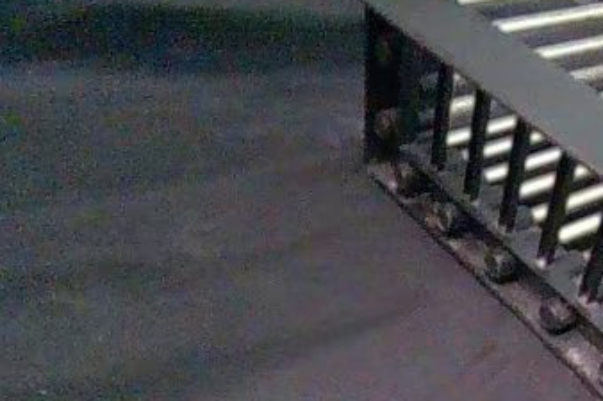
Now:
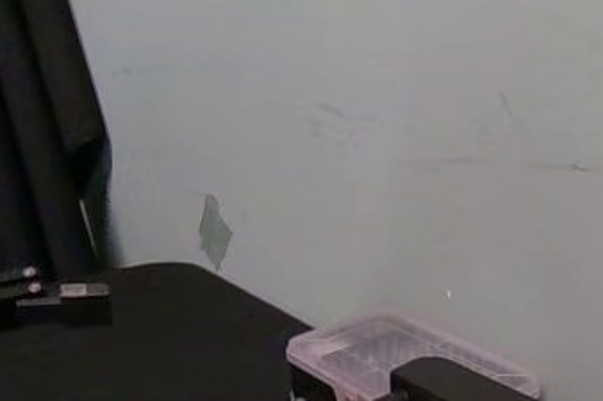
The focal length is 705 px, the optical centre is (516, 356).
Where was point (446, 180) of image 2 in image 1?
out of view
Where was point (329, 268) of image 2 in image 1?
out of view
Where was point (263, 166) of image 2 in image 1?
out of view
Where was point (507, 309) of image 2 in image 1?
out of view
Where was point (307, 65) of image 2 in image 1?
out of view
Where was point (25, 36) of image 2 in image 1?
out of view
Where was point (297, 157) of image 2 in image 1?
out of view
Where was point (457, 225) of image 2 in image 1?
out of view
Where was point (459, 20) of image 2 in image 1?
out of view
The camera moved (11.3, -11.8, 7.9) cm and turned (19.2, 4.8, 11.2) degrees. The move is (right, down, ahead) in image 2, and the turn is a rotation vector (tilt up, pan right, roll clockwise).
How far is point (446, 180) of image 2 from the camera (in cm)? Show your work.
In image 1: out of view, so can't triangulate
Depth by eye ≈ 45.2 cm
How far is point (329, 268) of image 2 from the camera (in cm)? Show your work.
In image 1: out of view, so can't triangulate
Depth by eye ≈ 58.1 cm
